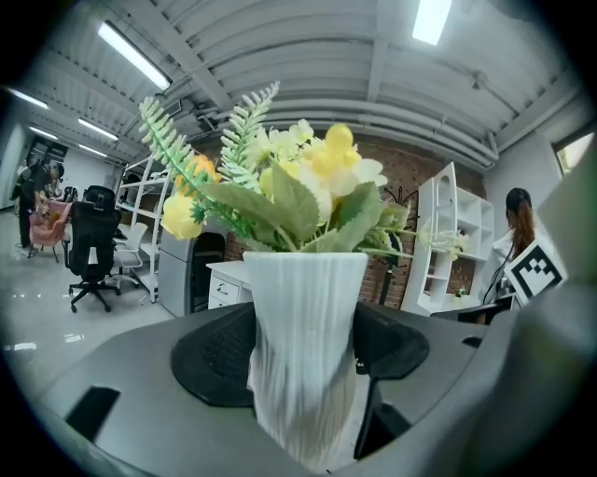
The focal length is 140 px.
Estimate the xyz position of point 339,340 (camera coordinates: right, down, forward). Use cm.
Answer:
(2.1, 5.6, 6.5)

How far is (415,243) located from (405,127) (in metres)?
1.329

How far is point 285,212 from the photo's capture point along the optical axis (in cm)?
6.6

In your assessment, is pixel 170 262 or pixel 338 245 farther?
pixel 170 262

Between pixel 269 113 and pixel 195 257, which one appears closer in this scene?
pixel 195 257

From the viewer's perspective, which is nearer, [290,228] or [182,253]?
[290,228]

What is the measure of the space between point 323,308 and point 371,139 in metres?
2.014

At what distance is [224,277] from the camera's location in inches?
40.35

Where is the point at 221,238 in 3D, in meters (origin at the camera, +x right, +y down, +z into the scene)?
(-0.897, 0.016, 1.490)

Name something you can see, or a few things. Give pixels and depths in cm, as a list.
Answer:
- white ribbed vase [307,299]: 5.9 cm

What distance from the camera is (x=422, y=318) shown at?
0.152 ft

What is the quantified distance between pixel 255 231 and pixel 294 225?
2.3 cm

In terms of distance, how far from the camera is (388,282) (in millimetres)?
1069

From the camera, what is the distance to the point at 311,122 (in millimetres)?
1436

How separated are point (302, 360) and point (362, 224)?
78 mm

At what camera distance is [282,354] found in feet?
0.205

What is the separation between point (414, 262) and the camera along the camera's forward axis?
3.835ft

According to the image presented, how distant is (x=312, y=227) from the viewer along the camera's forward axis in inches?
2.67
